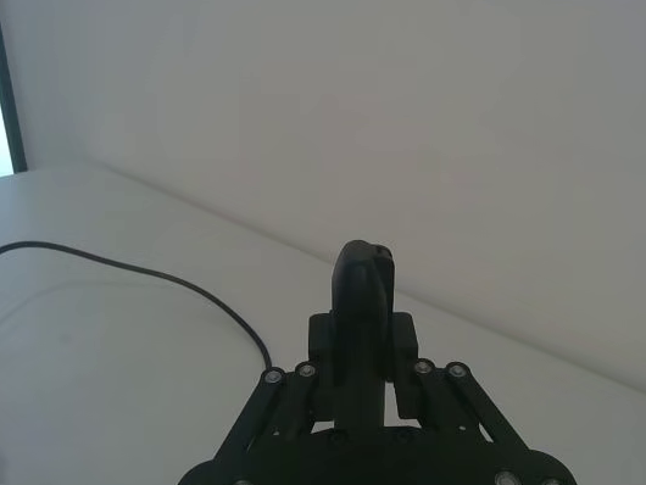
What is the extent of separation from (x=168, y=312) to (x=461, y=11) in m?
0.340

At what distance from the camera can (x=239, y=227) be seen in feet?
1.783

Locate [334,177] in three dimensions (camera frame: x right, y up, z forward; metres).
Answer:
(0.012, 0.068, 0.495)

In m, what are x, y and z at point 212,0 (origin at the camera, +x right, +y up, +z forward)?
(-0.115, 0.252, 0.493)

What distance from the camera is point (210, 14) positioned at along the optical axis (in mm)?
502

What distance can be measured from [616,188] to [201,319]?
34.3cm

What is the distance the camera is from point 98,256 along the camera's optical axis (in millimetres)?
485

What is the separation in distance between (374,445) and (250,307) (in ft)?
1.075

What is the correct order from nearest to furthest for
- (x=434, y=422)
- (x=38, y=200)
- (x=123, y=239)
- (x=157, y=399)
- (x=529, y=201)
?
(x=434, y=422), (x=157, y=399), (x=529, y=201), (x=123, y=239), (x=38, y=200)

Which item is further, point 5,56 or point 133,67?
point 5,56

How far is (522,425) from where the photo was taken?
0.346 meters

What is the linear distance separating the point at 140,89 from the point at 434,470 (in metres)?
0.623

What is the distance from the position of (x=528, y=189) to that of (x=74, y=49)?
2.053 ft

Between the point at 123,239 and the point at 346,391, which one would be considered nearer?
the point at 346,391

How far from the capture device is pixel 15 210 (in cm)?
55.8

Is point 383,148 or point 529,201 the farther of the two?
point 383,148

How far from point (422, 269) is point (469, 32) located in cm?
22.1

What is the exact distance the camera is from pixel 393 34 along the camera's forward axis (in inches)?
15.68

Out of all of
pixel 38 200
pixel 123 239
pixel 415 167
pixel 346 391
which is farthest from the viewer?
pixel 38 200

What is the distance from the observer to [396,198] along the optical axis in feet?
1.517

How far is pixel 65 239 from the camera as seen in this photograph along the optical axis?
50.9cm

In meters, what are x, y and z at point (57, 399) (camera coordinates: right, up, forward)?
(-0.178, -0.105, 0.328)

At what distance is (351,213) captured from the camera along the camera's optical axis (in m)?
0.501
